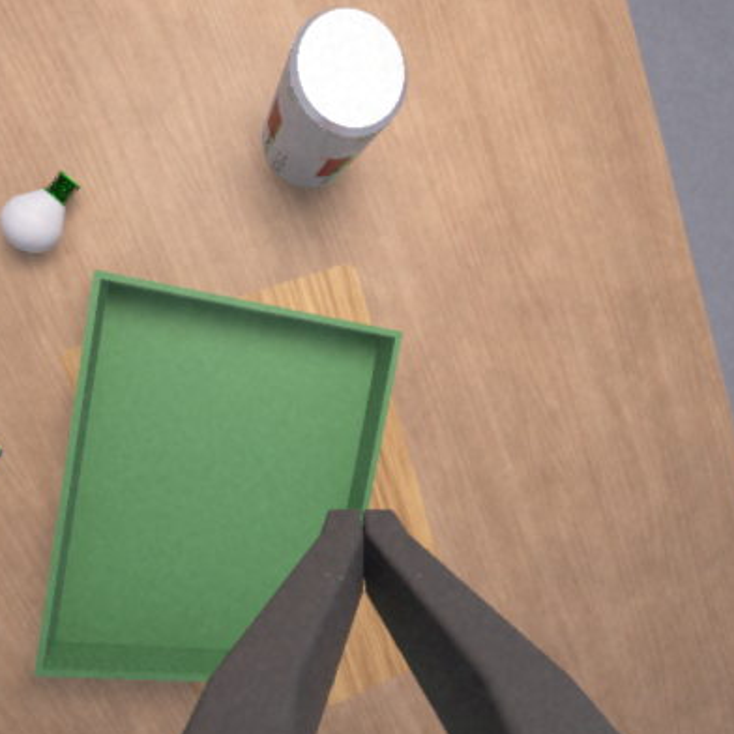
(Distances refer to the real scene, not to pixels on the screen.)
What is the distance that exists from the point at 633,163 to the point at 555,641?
43.2 cm

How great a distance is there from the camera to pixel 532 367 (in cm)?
49.4

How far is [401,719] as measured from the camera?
0.479 m

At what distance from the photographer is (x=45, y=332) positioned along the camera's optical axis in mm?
374

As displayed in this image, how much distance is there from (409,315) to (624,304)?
20.2 cm

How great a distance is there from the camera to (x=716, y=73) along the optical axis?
1.320 metres

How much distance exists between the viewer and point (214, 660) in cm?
40.5

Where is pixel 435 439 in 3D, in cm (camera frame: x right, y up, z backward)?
(5.7, -6.1, -47.1)

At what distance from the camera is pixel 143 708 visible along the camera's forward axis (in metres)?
0.409

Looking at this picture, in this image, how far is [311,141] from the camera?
0.330 meters

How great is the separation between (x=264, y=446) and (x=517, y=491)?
0.751 feet

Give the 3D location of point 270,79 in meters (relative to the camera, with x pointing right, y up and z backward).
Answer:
(-0.070, 0.206, -0.412)

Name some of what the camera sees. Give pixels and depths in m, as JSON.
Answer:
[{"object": "bulb", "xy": [38, 216], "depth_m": 0.339}, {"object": "can", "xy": [334, 94], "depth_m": 0.304}, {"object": "tray", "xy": [201, 470], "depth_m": 0.409}]

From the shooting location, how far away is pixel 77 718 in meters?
0.395

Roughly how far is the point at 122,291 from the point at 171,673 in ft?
0.902
